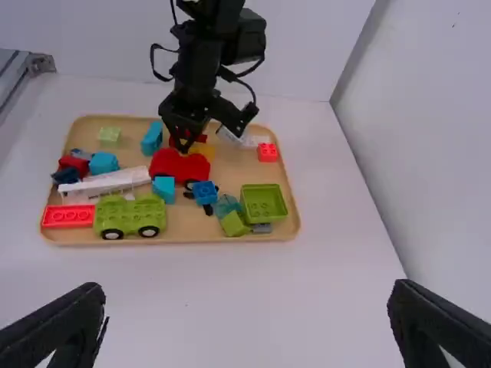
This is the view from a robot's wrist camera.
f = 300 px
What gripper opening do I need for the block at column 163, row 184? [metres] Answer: 0.035 m
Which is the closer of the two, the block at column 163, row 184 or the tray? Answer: the block
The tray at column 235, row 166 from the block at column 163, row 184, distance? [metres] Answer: 0.148 m
